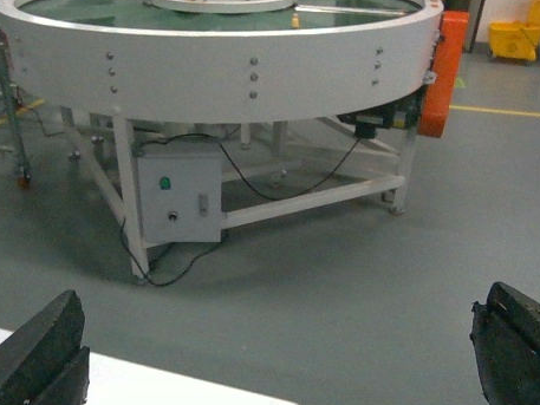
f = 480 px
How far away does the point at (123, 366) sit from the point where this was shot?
0.39 m
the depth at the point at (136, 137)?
1.46 m
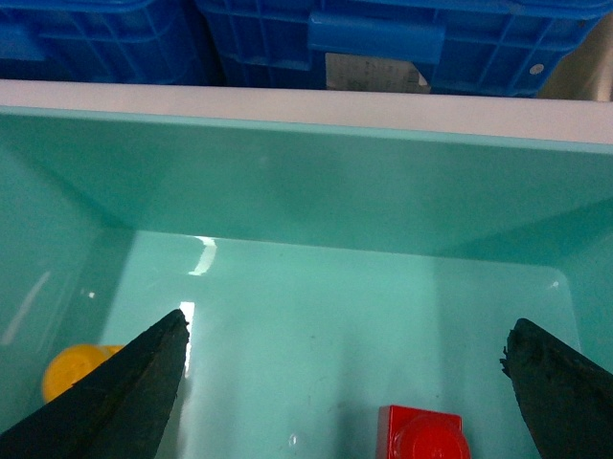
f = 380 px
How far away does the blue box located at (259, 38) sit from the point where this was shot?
0.32 m
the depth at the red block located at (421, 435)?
0.14 m
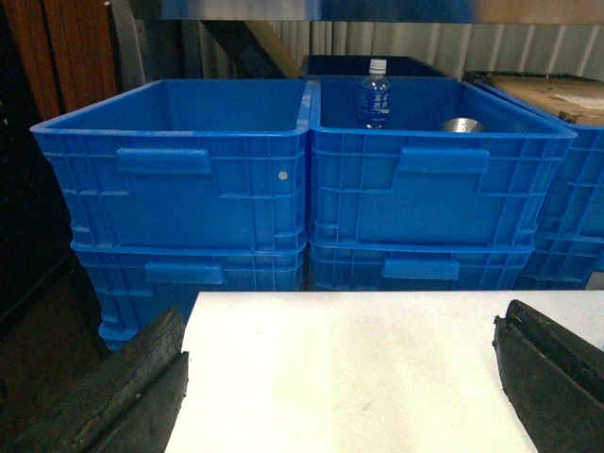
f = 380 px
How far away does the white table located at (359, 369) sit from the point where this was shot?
0.40 m
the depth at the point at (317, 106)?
0.55 m
